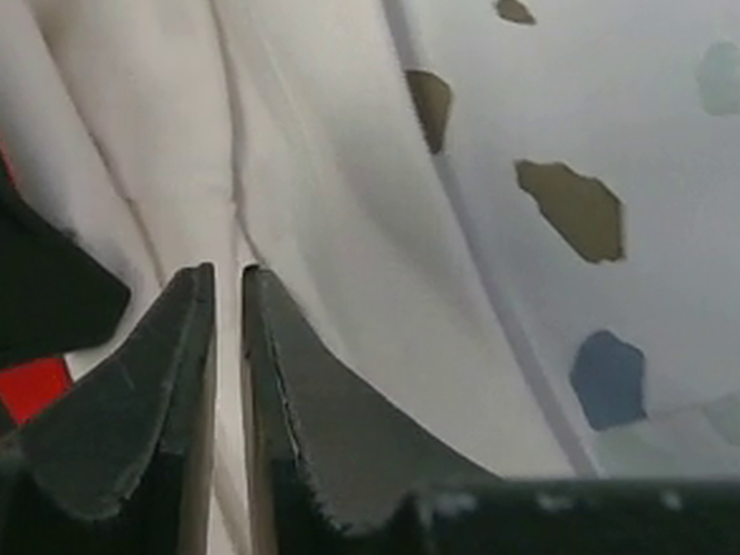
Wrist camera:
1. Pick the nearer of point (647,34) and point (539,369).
Closer: point (647,34)
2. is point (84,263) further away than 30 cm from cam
No.
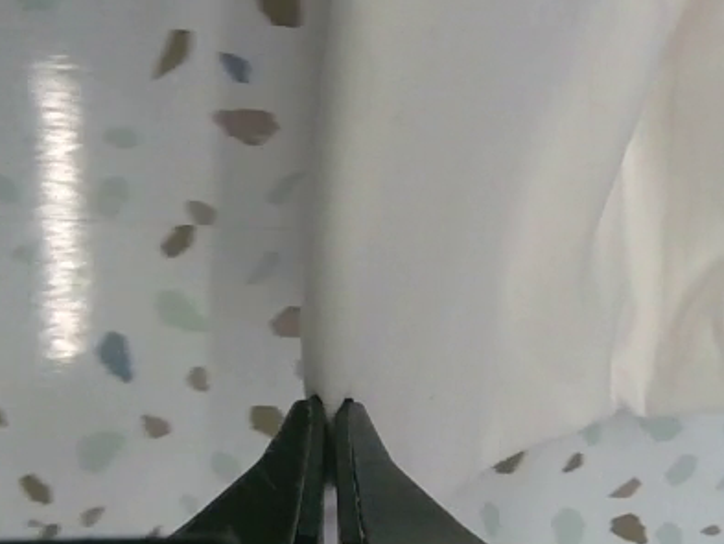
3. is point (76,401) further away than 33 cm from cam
No.
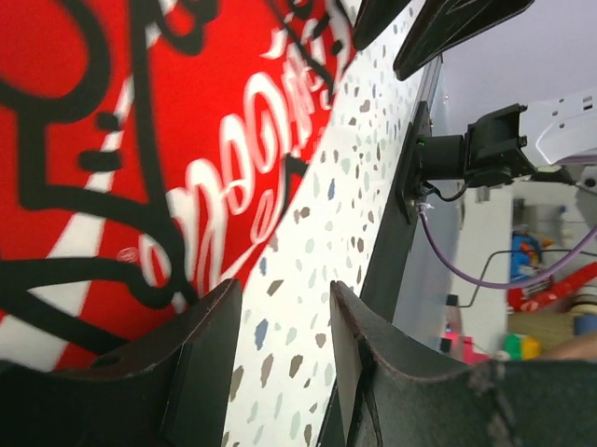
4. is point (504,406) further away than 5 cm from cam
No.
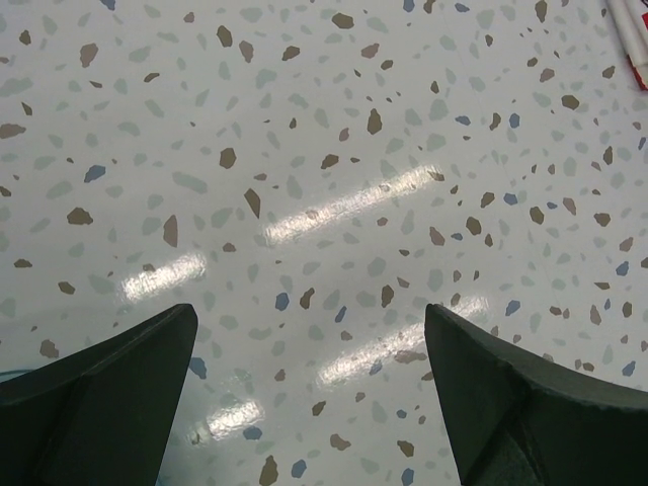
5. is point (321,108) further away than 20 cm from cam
Yes.
